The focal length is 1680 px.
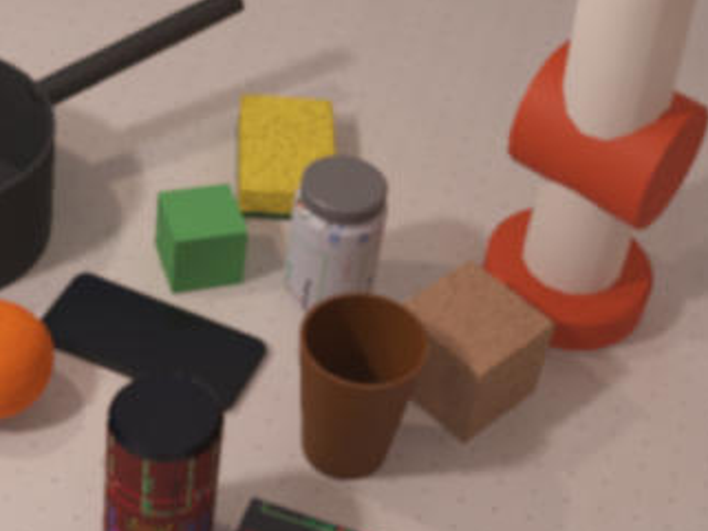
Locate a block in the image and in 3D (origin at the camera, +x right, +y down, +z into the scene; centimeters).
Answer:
(201, 239), at (-10.4, -1.8, 116.0)

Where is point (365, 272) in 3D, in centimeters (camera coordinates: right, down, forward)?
(0.8, 0.5, 116.5)

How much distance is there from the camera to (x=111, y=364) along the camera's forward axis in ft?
3.70

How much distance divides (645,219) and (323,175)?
0.22 m

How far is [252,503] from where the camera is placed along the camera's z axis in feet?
3.38

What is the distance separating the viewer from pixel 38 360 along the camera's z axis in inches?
41.76

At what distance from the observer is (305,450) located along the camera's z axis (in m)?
1.09

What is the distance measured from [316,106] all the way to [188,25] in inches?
5.20

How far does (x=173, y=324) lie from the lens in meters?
1.16

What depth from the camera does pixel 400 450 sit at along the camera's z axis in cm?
111.3

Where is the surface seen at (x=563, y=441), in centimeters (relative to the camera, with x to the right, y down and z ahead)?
(14.2, 12.0, 113.5)

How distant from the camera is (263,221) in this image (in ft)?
4.12

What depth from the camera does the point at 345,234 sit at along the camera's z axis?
44.48 inches
